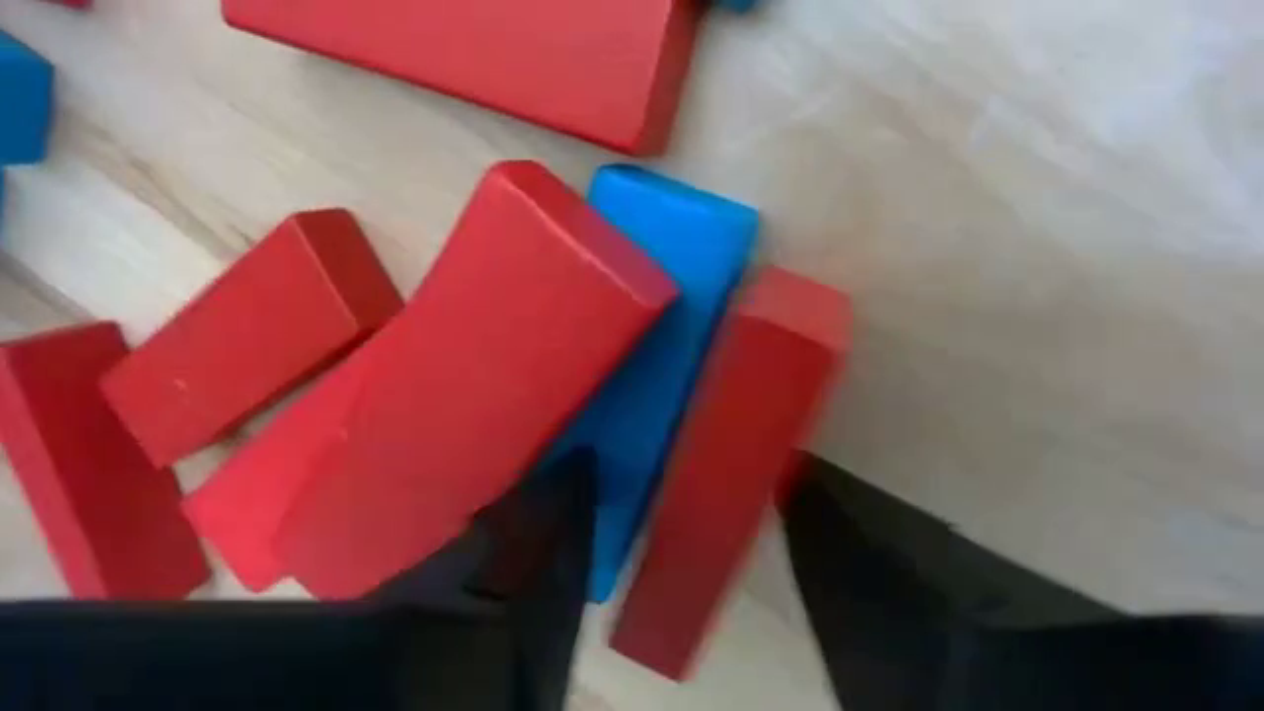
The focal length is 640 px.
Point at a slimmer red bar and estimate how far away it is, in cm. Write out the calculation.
Pixel: (721, 474)
Edge pixels: (675, 452), (777, 494)
Size in the image = √((777 - 675)² + (494 - 452)²) = 110 px
Actual size ≈ 1.5 cm
Depth = focal length · actual size / size in the image = 640 · 1.5 / 110 = 8.7 cm
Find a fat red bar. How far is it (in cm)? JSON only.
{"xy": [465, 386], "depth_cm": 9.6}
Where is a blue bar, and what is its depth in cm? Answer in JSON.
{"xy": [652, 376], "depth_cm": 9.9}
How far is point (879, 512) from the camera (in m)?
0.079
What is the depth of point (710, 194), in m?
0.101
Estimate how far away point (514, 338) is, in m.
0.092
